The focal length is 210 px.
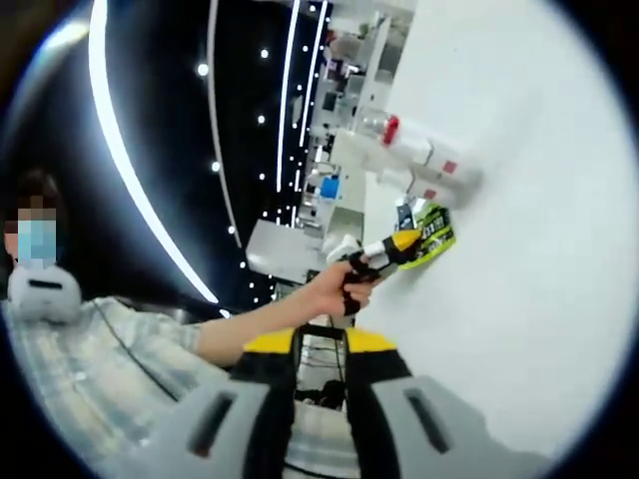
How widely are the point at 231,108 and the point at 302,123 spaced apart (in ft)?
9.657

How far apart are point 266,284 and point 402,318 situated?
6003 millimetres

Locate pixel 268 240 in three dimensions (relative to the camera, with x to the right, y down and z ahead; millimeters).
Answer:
(-1188, 79, 4736)

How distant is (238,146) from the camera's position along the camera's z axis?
3.472 meters

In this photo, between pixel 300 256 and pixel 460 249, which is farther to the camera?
pixel 300 256

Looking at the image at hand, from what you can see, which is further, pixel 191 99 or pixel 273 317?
pixel 191 99

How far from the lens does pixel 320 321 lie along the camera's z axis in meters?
1.975

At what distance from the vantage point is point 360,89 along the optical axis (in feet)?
10.339

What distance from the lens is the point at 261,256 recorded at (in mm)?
4582

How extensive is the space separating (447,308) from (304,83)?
20.313 ft

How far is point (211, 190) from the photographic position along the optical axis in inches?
123.49

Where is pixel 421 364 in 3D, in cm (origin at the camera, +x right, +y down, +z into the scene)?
(14.2, 17.6, 22.5)

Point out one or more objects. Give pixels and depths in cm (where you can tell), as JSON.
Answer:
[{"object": "green sachet", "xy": [430, 233], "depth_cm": 29.2}, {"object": "white table", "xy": [519, 258]}, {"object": "red cap", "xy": [391, 130], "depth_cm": 21.1}]

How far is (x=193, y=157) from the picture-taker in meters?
2.446

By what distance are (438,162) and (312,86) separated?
6016 millimetres

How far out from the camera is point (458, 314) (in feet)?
0.630

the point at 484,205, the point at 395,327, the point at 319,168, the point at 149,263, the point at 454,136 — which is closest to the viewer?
the point at 484,205

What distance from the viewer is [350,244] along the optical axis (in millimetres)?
378
